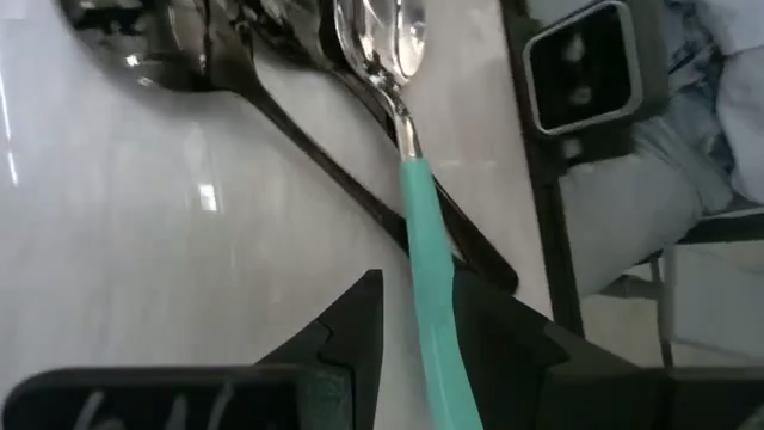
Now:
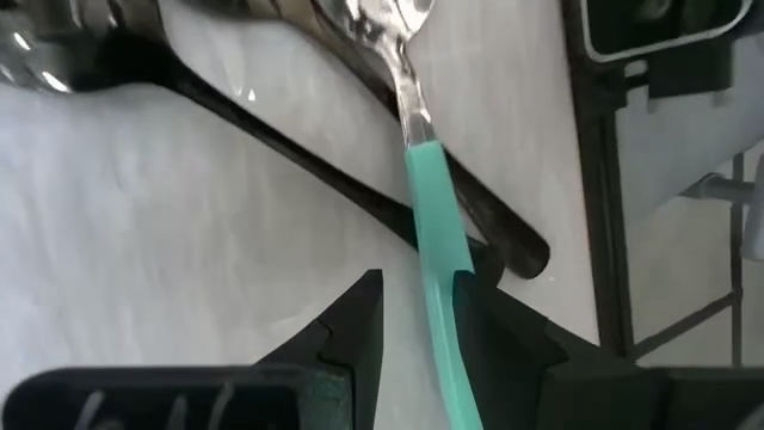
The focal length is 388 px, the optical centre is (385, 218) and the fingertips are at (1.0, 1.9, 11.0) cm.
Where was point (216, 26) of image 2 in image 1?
[280, 70]
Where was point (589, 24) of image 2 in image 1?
[537, 107]
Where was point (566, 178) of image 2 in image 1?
[526, 225]
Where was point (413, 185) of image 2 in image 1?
[407, 195]
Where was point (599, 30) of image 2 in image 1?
[545, 112]
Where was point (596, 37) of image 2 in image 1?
[542, 117]
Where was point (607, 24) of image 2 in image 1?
[551, 107]
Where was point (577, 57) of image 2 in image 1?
[529, 133]
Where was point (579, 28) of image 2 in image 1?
[529, 110]
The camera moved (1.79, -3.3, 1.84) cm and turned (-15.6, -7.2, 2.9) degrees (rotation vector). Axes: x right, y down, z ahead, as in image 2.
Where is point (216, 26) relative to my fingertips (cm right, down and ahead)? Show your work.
Match in image 1: (280, 70)
Lens distortion: small
Corrected for the turn = (280, 70) rotated by (15.6, 7.2, -2.9) degrees = (308, -56)
Parallax in x = 308 - 216 = 92 px
Pixels from centre = 308 - 385 = -77 px
Depth = (focal length * move right - pixels from centre * move ahead) / parallax = (388 * 1.79 - (-77) * 1.84) / 92 = (694.52 - (-141.68)) / 92 = 836.2 / 92 = 9.1 cm
Right of the camera = (x - centre x) * depth / focal length = (216 - 385) * 9.1 / 388 = -4.0 cm
Down from the camera = (y - centre y) * depth / focal length = (26 - 218) * 9.1 / 388 = -4.5 cm
From the fingertips = (right, down, depth) - fingertips = (-4.0, -4.5, 9.1) - (1.0, 1.9, 11.0) = (-5.0, -6.4, -1.9) cm
If I closed now, would that point be between the fingertips? no
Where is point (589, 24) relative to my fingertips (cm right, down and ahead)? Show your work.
Match in image 1: (537, 107)
Lens distortion: small
Corrected for the turn = (537, 107) rotated by (15.6, 7.2, -2.9) degrees = (613, -44)
Parallax in y = -44 - 24 = -68 px
Pixels from centre = -44 - 218 = -262 px
Depth = (focal length * move down - pixels from centre * move ahead) / parallax = (388 * (-3.3) - (-262) * 1.84) / (-68) = (-1280.4 - (-482.08)) / (-68) = -798.32 / (-68) = 11.7 cm
Right of the camera = (x - centre x) * depth / focal length = (589 - 385) * 11.7 / 388 = 6.2 cm
Down from the camera = (y - centre y) * depth / focal length = (24 - 218) * 11.7 / 388 = -5.8 cm
From the fingertips = (right, down, depth) - fingertips = (6.2, -5.8, 11.7) - (1.0, 1.9, 11.0) = (5.2, -7.7, 0.7) cm
If I closed now, would that point be between the fingertips? no
